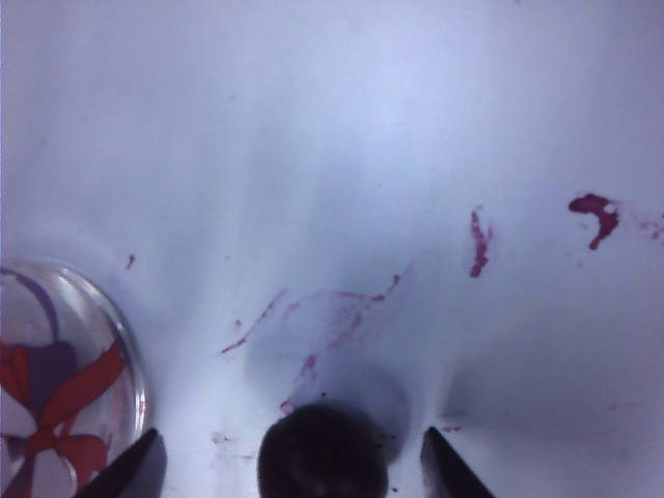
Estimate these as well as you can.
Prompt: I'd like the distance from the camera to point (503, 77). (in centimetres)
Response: The camera is 10.6 cm from point (503, 77).

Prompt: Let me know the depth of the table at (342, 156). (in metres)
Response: It's about 0.116 m away.

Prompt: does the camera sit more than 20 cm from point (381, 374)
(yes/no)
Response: no

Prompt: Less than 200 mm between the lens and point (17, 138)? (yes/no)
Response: yes

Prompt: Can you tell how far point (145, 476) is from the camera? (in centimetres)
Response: 8.5 cm.

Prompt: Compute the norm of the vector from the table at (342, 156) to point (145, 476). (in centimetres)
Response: They're about 7.9 cm apart.

